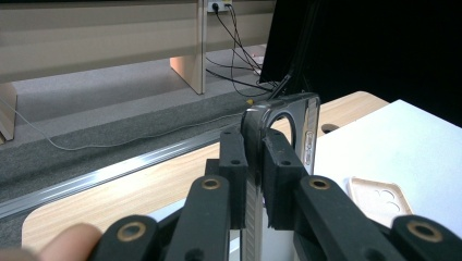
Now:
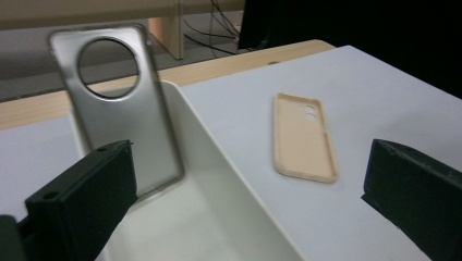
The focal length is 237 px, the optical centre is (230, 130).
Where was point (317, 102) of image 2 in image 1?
[395, 187]
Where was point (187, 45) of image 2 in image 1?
[208, 78]
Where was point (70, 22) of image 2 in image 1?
[100, 66]
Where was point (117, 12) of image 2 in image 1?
[143, 54]
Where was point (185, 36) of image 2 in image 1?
[206, 70]
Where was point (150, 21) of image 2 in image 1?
[172, 58]
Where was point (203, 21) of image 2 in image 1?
[221, 53]
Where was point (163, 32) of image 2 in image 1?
[185, 68]
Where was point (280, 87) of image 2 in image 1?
[347, 164]
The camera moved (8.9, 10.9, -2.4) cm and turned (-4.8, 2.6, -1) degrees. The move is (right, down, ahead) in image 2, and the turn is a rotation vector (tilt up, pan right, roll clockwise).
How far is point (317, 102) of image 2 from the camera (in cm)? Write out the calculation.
Match in image 1: (395, 187)
Lens distortion: small
Corrected for the turn = (395, 187) rotated by (4.8, -2.6, 1) degrees = (376, 168)
Disparity in y = 168 - 102 = 66 px
Pixels from centre = 168 - 130 = 38 px
Depth = (focal length × move down - pixels from centre × move ahead) / disparity = (237 × 10.9 - 38 × (-2.4)) / 66 = (2583.3 - (-91.2)) / 66 = 2674.5 / 66 = 40.5 cm
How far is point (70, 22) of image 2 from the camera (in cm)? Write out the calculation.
Match in image 1: (100, 66)
Lens distortion: small
Corrected for the turn = (100, 66) rotated by (4.8, -2.6, 1) degrees = (83, 40)
Disparity in y = 40 - 22 = 18 px
Pixels from centre = 40 - 130 = -90 px
Depth = (focal length × move down - pixels from centre × move ahead) / disparity = (237 × 10.9 - (-90) × (-2.4)) / 18 = (2583.3 - 216) / 18 = 2367.3 / 18 = 131.5 cm
